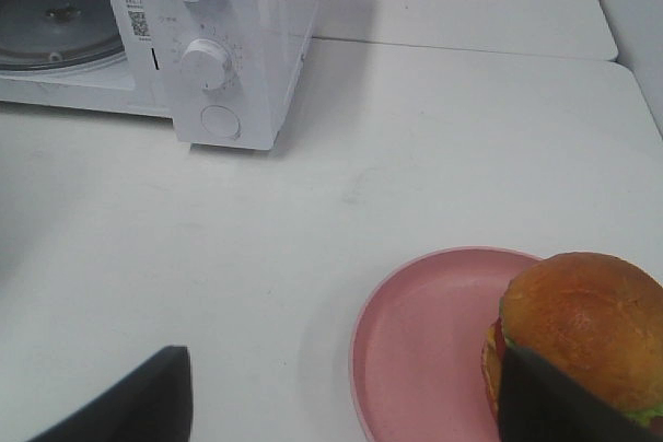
Say how far the tool tip is from the burger. Measure in m. 0.195
how far to the pink plate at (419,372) from the fingertips
Measure in m. 0.274
